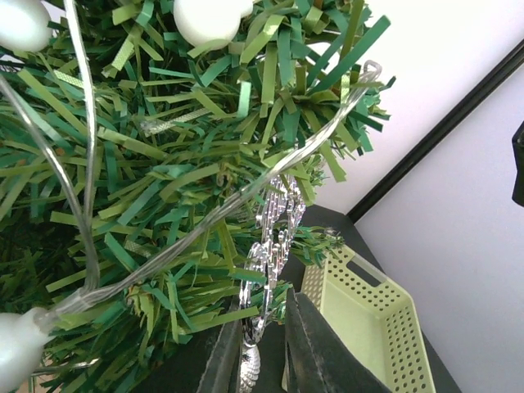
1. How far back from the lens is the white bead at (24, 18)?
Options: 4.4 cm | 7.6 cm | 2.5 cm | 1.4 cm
7.6 cm
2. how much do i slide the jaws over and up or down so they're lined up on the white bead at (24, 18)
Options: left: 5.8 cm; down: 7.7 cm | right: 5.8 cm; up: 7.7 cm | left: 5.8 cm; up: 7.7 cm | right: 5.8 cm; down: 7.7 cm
left: 5.8 cm; up: 7.7 cm
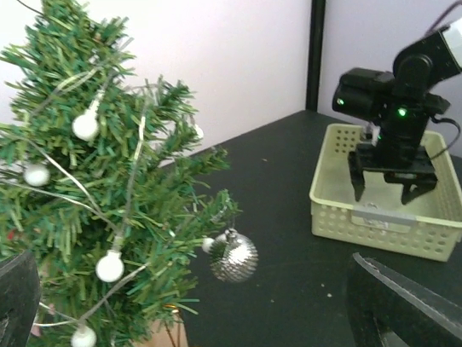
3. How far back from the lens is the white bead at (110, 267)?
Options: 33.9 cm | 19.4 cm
19.4 cm
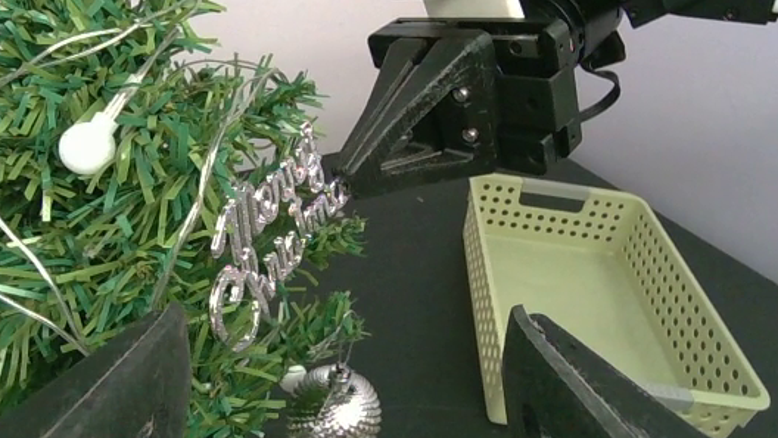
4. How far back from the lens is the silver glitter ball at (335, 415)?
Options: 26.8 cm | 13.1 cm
26.8 cm
